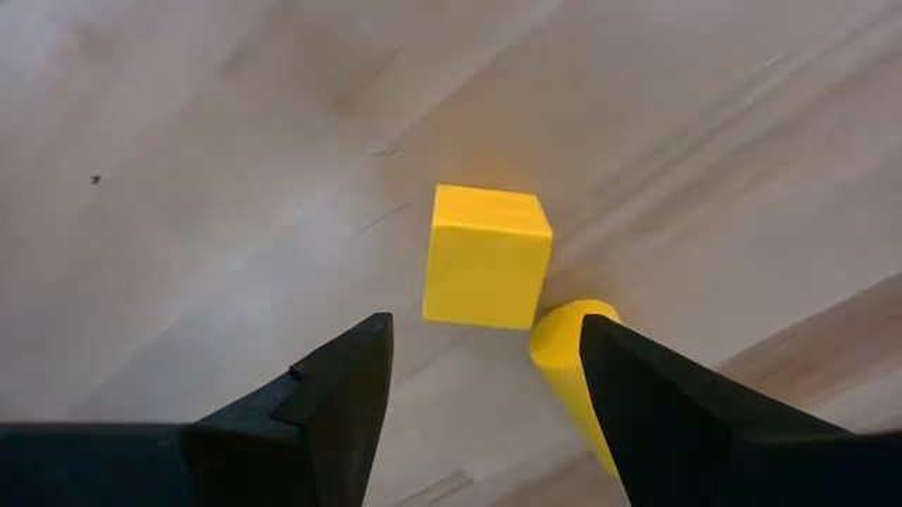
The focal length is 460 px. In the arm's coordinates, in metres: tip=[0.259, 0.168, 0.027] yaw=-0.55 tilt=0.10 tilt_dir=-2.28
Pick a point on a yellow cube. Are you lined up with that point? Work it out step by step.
Yellow cube: at (486, 259)
Spot straight below the gripper: (492, 308)
Error right in the picture ≈ -0.002 m
Error up in the picture ≈ 0.015 m
Picture right, in the arm's axes = (cos(yaw), sin(yaw)) = (cos(-0.55), sin(-0.55)) = (0.853, -0.523)
Picture up, in the arm's axes = (-sin(yaw), cos(yaw)) = (0.523, 0.853)
Move = error right × picture right + error up × picture up = -0.002 × (0.853, -0.523) + 0.015 × (0.523, 0.853) = (0.006, 0.014) m
Goal = tip + move = (0.259, 0.168) + (0.006, 0.014) = (0.265, 0.182) m
Distance to move = √(0.006² + 0.014²) = 0.015 m
Lined up (within 0.02 m)? 0.015 < 0.02, so yes
